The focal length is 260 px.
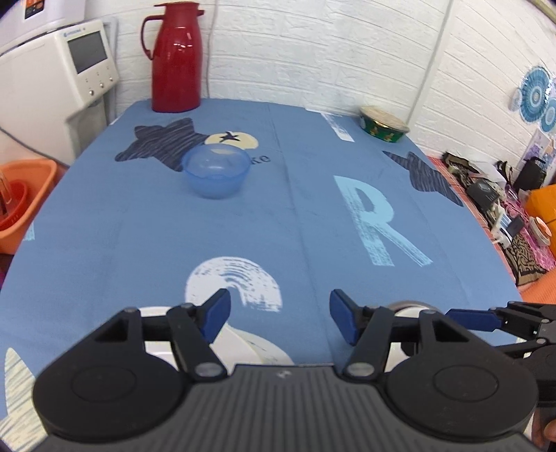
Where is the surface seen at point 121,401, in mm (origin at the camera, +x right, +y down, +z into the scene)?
(-38, 39, 40)

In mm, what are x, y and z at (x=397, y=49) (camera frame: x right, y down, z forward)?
(330, -547, 588)

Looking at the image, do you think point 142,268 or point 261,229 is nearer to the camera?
point 142,268

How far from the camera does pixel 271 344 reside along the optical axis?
0.23 metres

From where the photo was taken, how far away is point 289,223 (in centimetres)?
35.5

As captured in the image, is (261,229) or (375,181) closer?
(261,229)

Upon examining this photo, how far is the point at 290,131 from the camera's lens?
0.56m

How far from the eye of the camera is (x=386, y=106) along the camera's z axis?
0.73 meters

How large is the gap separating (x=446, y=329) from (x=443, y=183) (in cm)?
61.6

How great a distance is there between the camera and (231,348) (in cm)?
18.5

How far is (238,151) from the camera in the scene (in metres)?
0.38

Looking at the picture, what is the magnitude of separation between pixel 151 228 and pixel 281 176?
8.97 inches

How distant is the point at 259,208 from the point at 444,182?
19.69 inches

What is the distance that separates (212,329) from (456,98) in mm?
1026

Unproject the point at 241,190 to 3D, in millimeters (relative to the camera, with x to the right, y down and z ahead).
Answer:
(-69, -62, 384)

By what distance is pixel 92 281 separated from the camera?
22.8 centimetres

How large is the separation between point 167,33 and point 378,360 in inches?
26.95

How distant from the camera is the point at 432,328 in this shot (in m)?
0.08

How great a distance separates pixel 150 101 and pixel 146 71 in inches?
3.82

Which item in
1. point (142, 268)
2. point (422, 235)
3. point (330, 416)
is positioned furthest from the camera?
point (422, 235)

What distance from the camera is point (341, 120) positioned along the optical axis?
0.70 metres

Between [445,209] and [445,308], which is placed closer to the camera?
[445,308]

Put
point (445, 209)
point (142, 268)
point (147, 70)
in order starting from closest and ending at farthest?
point (142, 268), point (445, 209), point (147, 70)
